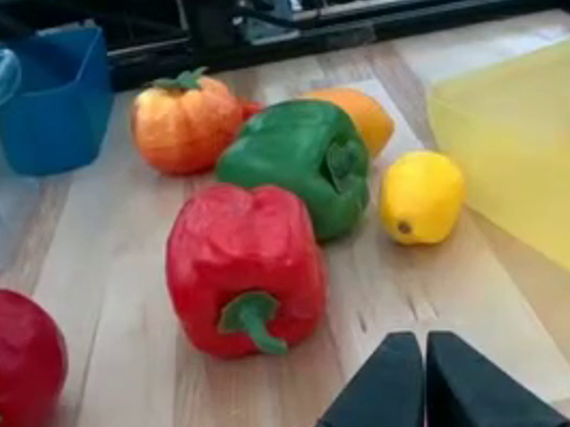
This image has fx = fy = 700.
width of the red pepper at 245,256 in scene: 3 in
